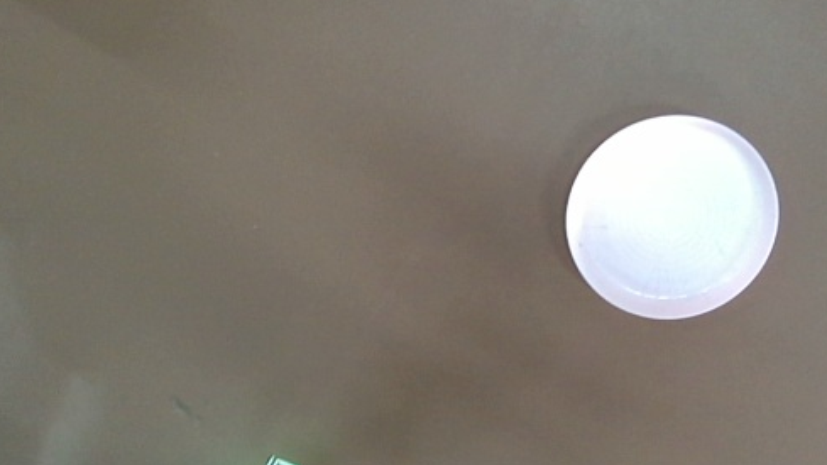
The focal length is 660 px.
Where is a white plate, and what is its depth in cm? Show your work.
Location: (673, 217)
Endpoints: (565, 217), (778, 217)
Apparent size = 778 − 565 = 213 px
True size ≈ 18.7 cm
Depth = focal length × true size / apparent size = 660 × 18.7 / 213 = 57.9 cm
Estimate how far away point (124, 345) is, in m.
0.726
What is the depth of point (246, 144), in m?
0.632
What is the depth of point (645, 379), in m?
0.654
